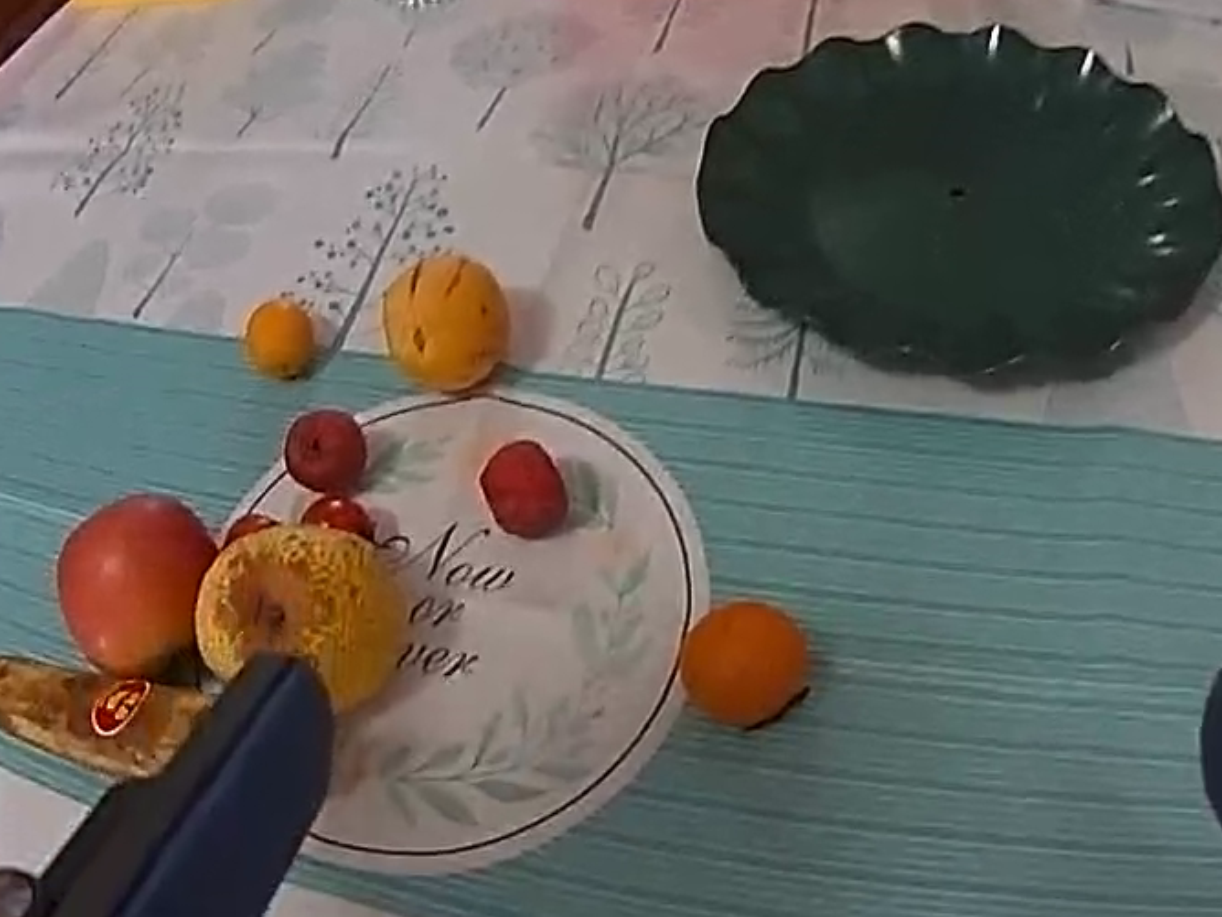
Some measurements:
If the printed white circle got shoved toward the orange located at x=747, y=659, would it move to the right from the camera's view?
yes
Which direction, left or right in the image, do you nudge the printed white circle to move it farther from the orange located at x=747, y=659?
left
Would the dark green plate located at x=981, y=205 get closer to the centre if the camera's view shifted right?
yes
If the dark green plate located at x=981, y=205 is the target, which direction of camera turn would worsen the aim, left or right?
left
